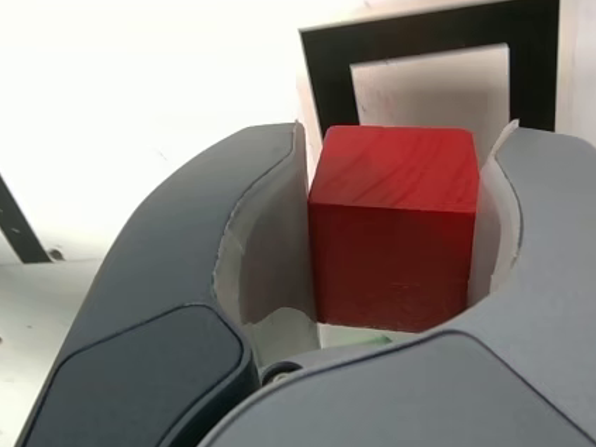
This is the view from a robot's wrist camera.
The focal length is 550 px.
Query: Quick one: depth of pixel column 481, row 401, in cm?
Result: Its depth is about 5.7cm.
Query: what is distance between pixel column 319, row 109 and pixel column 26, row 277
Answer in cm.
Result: Best guess: 21.0cm.
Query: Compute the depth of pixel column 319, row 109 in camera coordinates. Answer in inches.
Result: Close to 9.2in.
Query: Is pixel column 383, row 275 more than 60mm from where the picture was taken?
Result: yes
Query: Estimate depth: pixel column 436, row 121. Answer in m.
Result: I'd estimate 0.229m.
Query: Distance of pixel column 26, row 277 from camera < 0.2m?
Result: no
